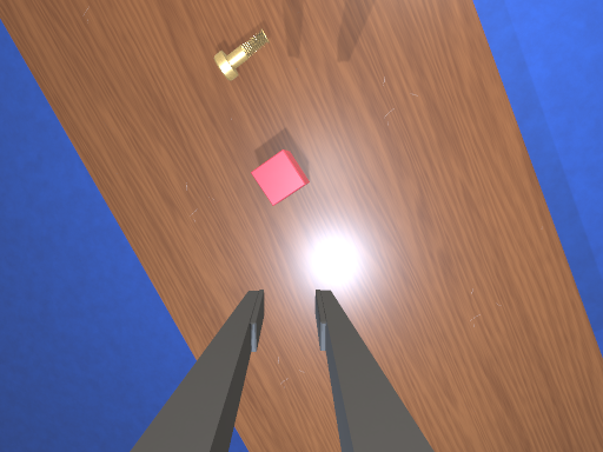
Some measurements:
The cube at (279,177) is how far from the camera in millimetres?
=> 323
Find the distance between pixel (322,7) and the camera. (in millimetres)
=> 324
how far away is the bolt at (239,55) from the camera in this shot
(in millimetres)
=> 325
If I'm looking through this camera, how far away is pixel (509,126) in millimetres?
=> 323
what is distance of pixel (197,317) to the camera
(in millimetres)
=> 428
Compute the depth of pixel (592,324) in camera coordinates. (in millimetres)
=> 1182
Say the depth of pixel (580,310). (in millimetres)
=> 352
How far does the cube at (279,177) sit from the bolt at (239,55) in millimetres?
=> 145
